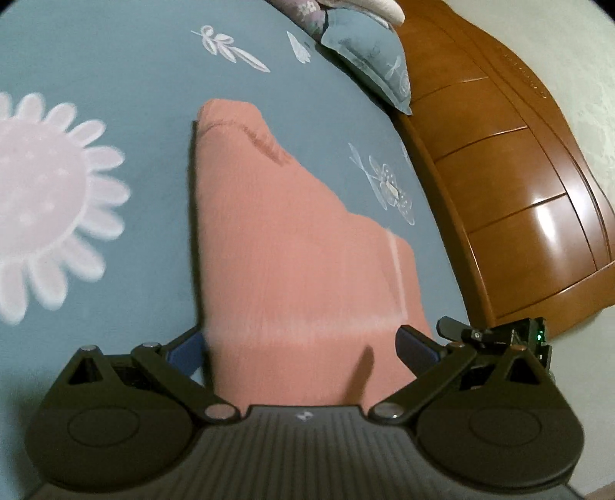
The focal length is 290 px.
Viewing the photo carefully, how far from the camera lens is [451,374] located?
72mm

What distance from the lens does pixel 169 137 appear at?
15.5 cm

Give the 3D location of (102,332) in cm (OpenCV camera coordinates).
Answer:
(-8.3, 3.1, 9.2)

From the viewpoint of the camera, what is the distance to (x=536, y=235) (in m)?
0.60

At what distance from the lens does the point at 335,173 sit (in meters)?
0.34

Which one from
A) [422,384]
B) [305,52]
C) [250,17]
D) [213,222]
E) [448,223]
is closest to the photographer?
[422,384]

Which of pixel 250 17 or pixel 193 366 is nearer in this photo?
pixel 193 366

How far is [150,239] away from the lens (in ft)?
0.41

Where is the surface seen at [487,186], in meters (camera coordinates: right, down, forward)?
(0.540, -0.208, 0.691)

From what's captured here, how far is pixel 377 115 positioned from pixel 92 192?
79.7 centimetres

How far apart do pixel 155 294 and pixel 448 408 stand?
0.404ft

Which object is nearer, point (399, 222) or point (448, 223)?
point (399, 222)

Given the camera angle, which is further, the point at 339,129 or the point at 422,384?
the point at 339,129

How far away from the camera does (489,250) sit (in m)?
0.68

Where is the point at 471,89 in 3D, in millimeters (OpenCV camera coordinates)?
(579, -582, 734)

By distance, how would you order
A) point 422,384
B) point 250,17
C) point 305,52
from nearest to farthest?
point 422,384, point 250,17, point 305,52

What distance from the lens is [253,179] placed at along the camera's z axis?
0.15 m

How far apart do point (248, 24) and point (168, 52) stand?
259 mm

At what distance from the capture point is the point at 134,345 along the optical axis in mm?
101

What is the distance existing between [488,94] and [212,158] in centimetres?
102.1

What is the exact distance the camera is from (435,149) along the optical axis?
0.79 m

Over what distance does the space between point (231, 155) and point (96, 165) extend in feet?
0.25

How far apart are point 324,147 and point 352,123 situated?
0.21 meters
